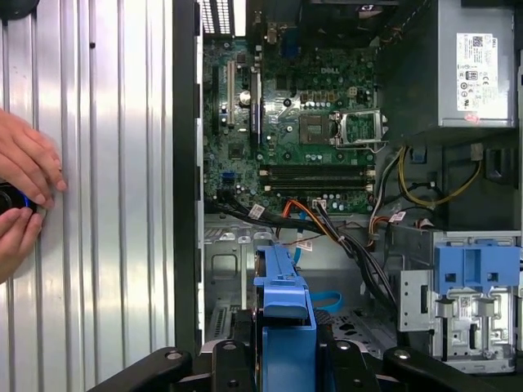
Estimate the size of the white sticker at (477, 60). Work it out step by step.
Real size ≈ 7.7 cm
Edge pixels: (477, 33), (477, 110)
Size in pixels = 110 - 33 = 77 px
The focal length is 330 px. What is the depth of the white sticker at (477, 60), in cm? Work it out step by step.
Distance = focal length × real size / size in pixels = 330 × 7.7 / 77 = 33.0 cm
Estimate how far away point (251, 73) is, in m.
0.440
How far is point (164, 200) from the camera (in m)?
0.465
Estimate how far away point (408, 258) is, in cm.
36.6
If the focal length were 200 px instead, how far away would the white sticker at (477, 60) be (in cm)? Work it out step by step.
Distance = focal length × real size / size in pixels = 200 × 7.7 / 77 = 20.0 cm
